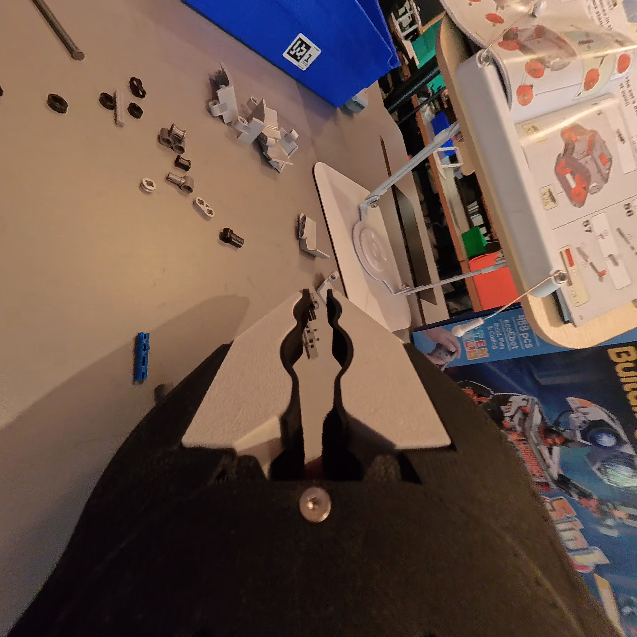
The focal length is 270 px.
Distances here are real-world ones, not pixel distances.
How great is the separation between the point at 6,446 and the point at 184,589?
11.2 centimetres

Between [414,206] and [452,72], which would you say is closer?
[452,72]

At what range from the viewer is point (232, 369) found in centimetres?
8.3

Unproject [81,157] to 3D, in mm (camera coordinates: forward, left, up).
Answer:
(143, 126, 86)

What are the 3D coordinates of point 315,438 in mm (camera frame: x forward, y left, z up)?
(213, 3, -95)

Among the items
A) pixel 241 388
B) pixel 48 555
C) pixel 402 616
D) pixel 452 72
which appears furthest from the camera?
pixel 452 72

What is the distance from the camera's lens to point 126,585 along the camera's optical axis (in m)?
0.040

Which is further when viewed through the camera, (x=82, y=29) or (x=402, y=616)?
(x=82, y=29)

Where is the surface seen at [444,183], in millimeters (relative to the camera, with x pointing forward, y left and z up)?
(1842, -860, 919)

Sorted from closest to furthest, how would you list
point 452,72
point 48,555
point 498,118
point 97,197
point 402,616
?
point 402,616 < point 48,555 < point 97,197 < point 498,118 < point 452,72

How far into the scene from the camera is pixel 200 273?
176 millimetres

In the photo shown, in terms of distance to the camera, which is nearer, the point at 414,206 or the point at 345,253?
the point at 345,253

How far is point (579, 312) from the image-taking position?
23.8 cm

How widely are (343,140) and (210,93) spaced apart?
0.806 ft

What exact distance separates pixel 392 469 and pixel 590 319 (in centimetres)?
29.1

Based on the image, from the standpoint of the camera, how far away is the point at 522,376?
1.024 feet

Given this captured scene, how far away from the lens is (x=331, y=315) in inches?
4.97

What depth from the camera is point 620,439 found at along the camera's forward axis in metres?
0.257

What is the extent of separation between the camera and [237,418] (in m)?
0.069

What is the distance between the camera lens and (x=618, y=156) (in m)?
0.247

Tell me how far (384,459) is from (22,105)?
0.219 metres

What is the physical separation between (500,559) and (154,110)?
0.881 ft

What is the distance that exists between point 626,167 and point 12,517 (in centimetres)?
47.0
